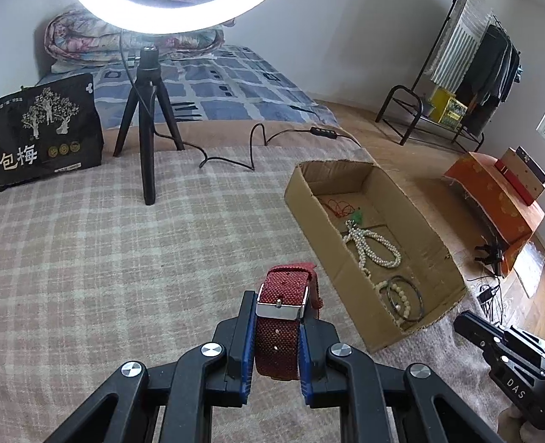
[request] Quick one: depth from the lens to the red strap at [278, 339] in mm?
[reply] 96 mm
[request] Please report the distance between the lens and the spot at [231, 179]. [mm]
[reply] 393 mm
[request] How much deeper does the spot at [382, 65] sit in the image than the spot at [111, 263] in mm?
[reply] 1450 mm
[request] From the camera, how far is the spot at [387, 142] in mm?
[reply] 1623 mm
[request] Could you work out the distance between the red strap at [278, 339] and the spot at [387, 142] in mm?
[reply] 1818 mm
